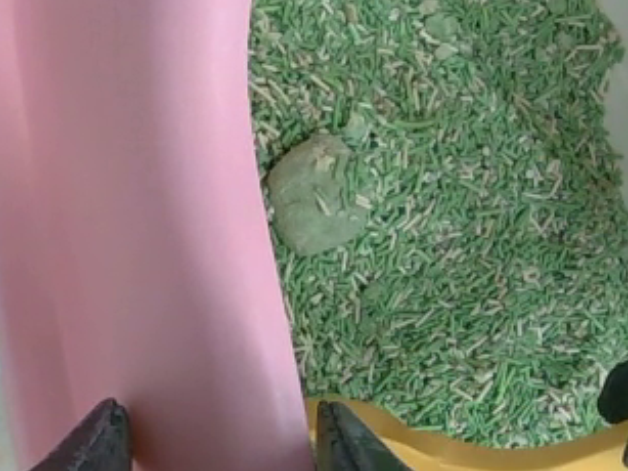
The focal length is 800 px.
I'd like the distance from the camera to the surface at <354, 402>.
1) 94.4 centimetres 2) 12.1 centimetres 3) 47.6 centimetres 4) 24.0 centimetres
4
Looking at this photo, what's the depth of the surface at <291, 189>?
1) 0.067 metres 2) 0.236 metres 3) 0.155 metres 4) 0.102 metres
2
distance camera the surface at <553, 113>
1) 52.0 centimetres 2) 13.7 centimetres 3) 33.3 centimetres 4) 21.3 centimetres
3
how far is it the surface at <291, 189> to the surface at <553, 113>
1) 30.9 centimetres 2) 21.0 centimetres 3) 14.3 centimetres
3
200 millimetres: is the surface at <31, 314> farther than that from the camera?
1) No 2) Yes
1
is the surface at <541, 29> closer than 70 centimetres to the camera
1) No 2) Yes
2
